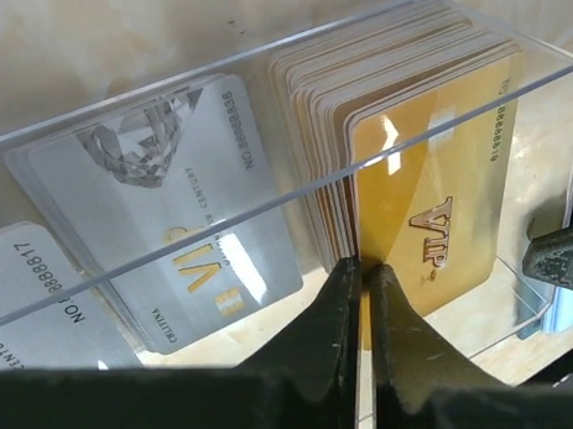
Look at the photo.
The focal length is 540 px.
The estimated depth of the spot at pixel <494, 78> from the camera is 0.12 m.
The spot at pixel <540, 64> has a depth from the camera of 0.13 m.
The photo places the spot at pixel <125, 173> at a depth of 0.14 m.
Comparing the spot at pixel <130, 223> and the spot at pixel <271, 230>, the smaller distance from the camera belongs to the spot at pixel <130, 223>.
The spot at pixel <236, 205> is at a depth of 0.16 m.
